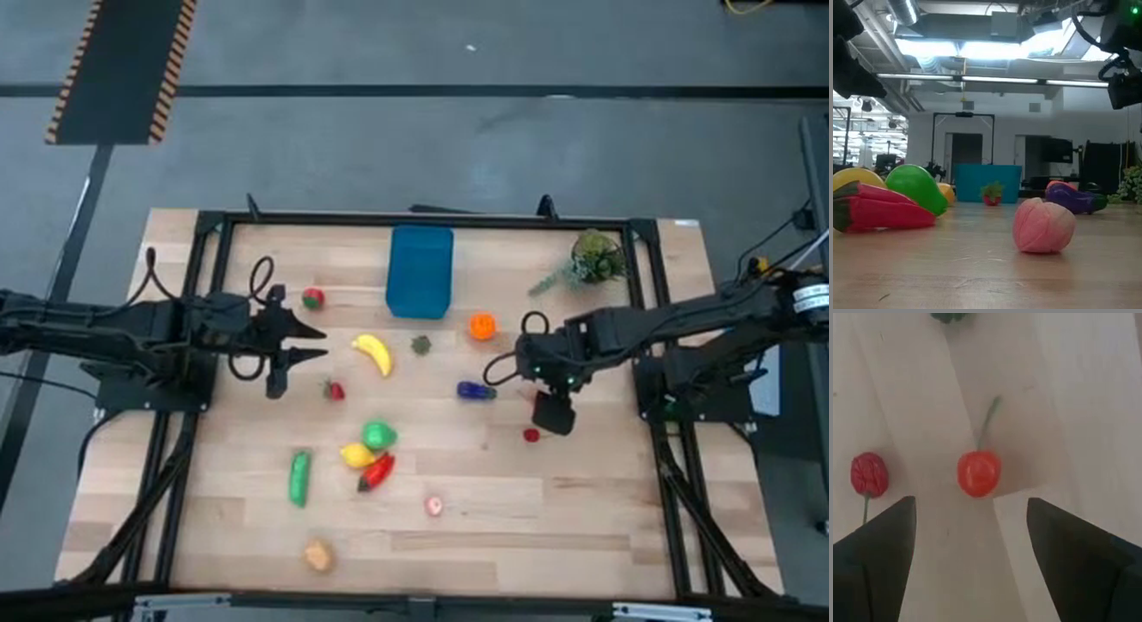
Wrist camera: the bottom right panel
Taken left-right from the claw, the red cherry seen at x=977, y=473 is located 0.4 centimetres right.
